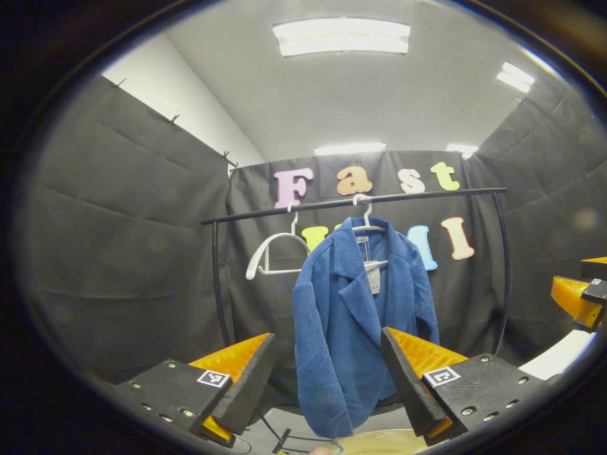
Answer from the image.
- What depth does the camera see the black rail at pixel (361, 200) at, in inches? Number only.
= 19.9
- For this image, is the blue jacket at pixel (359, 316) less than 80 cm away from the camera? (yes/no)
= yes
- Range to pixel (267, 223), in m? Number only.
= 1.298
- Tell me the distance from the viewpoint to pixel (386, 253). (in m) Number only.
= 0.492
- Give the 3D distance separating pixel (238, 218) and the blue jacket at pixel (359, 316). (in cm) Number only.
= 44.5
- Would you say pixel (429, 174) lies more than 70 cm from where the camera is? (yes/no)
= yes
